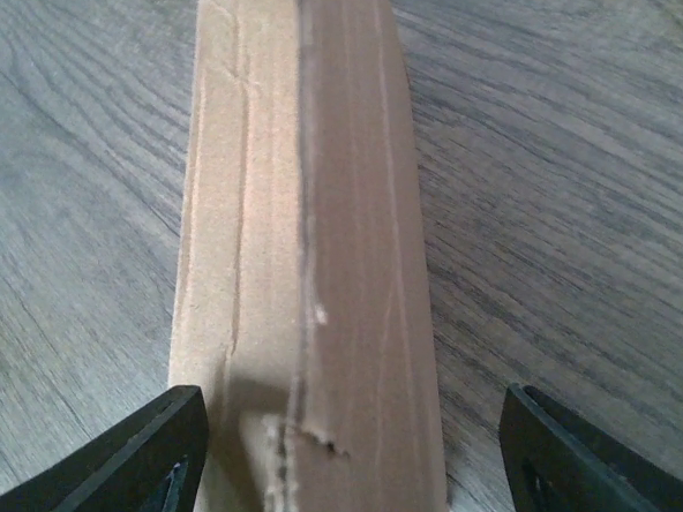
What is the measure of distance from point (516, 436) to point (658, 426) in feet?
0.30

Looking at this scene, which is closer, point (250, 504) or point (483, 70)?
point (250, 504)

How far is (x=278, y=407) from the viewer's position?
3.34 inches

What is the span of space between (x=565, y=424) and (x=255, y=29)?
11.5 centimetres

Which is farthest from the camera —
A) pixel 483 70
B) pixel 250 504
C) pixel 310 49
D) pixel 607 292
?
pixel 483 70

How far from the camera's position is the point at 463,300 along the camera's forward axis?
0.589 feet

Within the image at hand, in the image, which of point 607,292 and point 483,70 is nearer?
point 607,292

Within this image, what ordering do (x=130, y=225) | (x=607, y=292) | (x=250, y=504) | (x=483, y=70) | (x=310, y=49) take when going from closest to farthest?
(x=250, y=504), (x=310, y=49), (x=607, y=292), (x=483, y=70), (x=130, y=225)

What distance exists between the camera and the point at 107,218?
24.4cm

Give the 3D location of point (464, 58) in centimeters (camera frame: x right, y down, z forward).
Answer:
(5.8, -9.3, 20.8)

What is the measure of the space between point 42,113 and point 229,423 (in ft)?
0.93

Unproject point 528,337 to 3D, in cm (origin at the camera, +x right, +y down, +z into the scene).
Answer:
(7.1, 3.1, 16.9)

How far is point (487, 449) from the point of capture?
163mm

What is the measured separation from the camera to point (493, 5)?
21.1 centimetres

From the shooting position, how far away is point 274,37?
11.3cm

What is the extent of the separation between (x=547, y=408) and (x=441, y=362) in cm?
9.5

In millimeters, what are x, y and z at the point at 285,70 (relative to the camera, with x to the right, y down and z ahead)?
(-14, -45, 109)

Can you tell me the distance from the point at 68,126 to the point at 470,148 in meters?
0.24

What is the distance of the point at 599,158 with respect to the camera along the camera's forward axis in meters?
0.18

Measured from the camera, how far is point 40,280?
0.808 ft

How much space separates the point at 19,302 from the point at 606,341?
0.29 m

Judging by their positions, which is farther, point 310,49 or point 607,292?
point 607,292

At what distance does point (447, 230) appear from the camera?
0.620 feet
